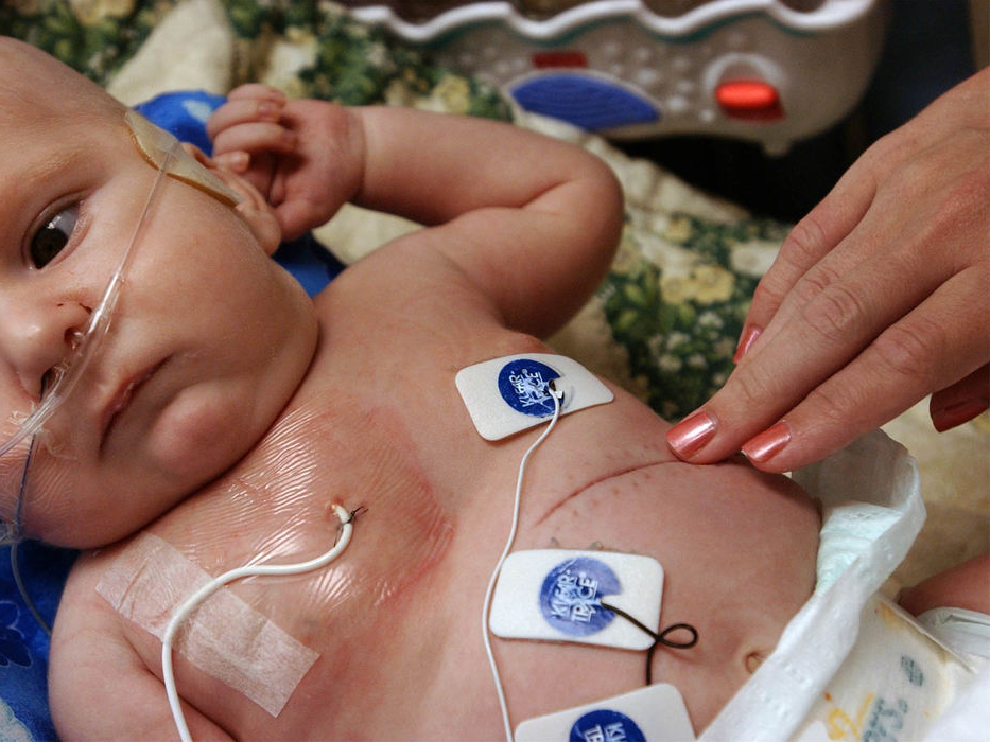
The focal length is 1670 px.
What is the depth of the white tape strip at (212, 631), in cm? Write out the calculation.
Edge pixels: (105, 553), (293, 693)
Real size ~ 5.3 cm
Size in pixels = sqrt((293 - 105)**2 + (693 - 553)**2) = 234 px
Distance from the camera = focal length * real size / size in pixels = 1670 * 5.3 / 234 = 37.8 cm
